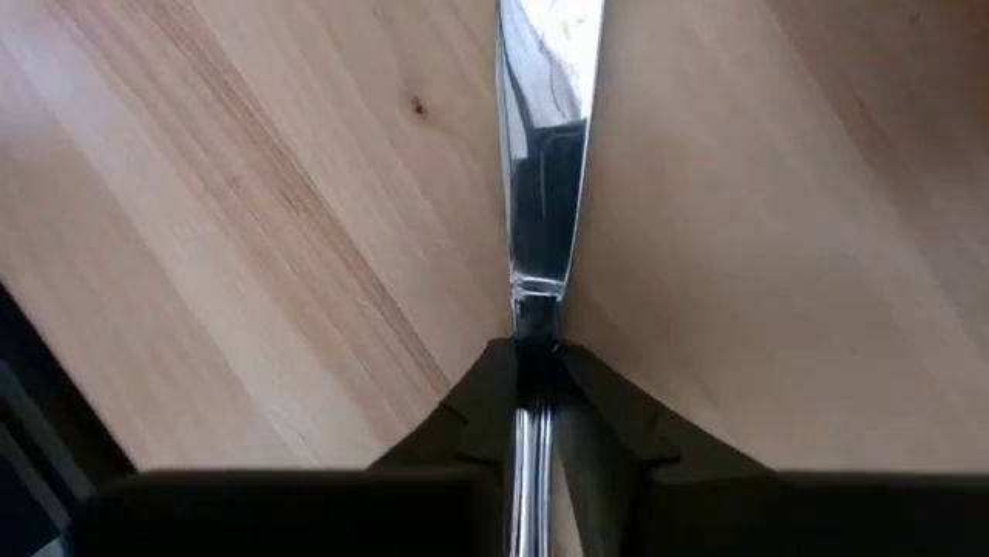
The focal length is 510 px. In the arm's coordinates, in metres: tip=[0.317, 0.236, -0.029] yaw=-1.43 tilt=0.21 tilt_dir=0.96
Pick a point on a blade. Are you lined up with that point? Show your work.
Blade: at (532, 316)
Going straight down, the gripper lands at: (539, 364)
Error right in the picture ≈ 0.000 m
Error up in the picture ≈ 0.018 m
Picture right, in the arm's axes = (cos(yaw), sin(yaw)) = (cos(-1.43), sin(-1.43)) = (0.140, -0.990)
Picture up, in the arm's axes = (-sin(yaw), cos(yaw)) = (0.990, 0.140)
Move = error right × picture right + error up × picture up = 0.000 × (0.140, -0.990) + 0.018 × (0.990, 0.140) = (0.018, 0.003) m
Goal = tip + move = (0.317, 0.236) + (0.018, 0.003) = (0.335, 0.239) m
Distance to move = √(0.018² + 0.003²) = 0.018 m
Lined up (within 0.02 m)? 0.018 < 0.02, so yes
